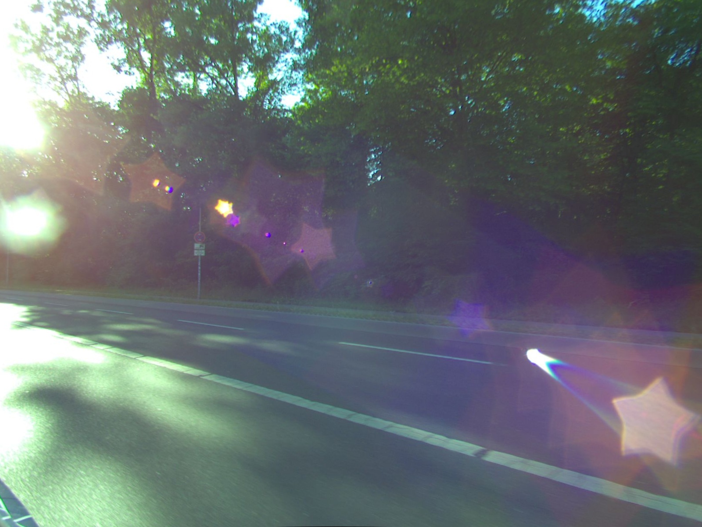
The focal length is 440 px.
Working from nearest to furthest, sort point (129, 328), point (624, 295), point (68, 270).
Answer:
point (129, 328), point (624, 295), point (68, 270)

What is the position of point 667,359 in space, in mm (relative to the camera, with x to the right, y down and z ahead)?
(4690, 1372, 6674)

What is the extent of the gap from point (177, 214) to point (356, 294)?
63.2 feet

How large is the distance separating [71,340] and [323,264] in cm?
1244

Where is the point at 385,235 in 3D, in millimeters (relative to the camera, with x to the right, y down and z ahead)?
(1879, -1462, 23698)

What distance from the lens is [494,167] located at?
48.8ft

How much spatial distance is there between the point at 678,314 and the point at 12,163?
153 feet

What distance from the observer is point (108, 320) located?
42.2 ft

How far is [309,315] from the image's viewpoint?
13305 millimetres

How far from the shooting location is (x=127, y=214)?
40.3 metres

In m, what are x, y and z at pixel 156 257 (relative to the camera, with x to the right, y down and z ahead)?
(-14.05, -0.46, 31.18)

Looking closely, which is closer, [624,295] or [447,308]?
[447,308]

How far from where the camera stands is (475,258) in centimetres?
1721

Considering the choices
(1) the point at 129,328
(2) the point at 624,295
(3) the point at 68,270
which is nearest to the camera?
(1) the point at 129,328

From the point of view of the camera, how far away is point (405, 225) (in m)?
22.2

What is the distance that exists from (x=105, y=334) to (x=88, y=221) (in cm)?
3422

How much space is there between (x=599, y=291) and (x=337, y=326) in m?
14.4

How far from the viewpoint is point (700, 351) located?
730cm

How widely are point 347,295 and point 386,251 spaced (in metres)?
3.06

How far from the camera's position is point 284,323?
1162cm

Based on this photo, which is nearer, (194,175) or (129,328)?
(129,328)

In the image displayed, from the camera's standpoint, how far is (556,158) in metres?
13.3

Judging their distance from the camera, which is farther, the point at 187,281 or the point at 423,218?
the point at 187,281
